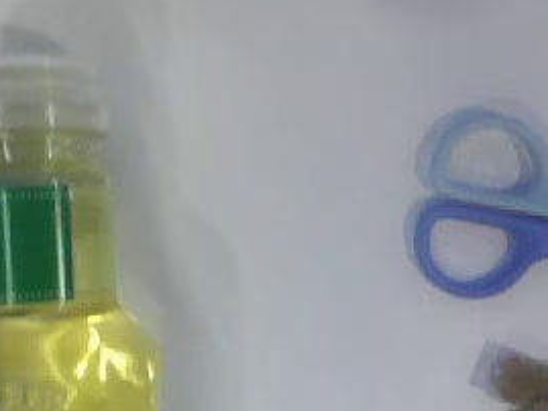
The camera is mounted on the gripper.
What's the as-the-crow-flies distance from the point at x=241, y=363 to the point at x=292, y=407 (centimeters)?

Around 2.0 centimetres

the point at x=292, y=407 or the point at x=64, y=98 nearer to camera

The point at x=64, y=98

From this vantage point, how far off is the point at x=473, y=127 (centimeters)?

Around 28.8 centimetres

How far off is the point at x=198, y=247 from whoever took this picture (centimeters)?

Around 28.1 centimetres

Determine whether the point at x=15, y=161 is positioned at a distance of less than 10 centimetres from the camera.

No

